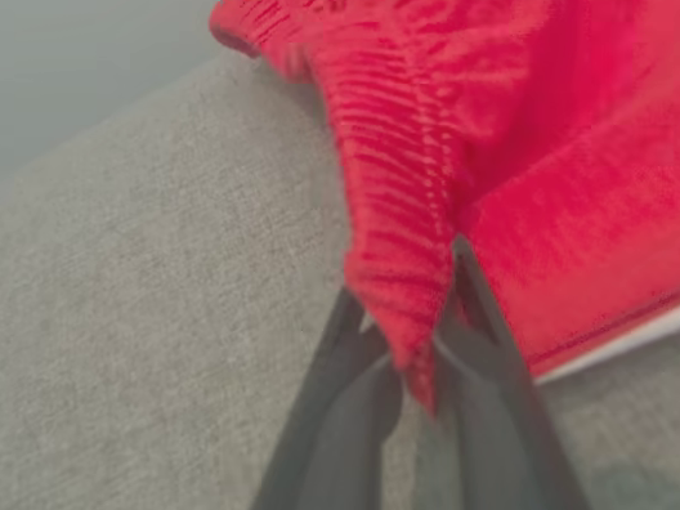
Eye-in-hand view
1. What distance separates the point at (104, 57) from the camera?
A: 437 millimeters B: 307 millimeters C: 216 millimeters
A
2. How far away does the point at (278, 215) sit from the point where this was shot?
A: 163 millimeters B: 94 millimeters
A
3. Give me the range from the camera to the point at (54, 426).
A: 248 millimeters B: 99 millimeters C: 393 millimeters D: 157 millimeters
D
4. Let me check the distance from the point at (278, 215) to the point at (85, 224).
A: 63 millimeters B: 89 millimeters
A
5. Give me the range from the camera to the point at (207, 477).
A: 213 millimeters B: 135 millimeters C: 85 millimeters
B
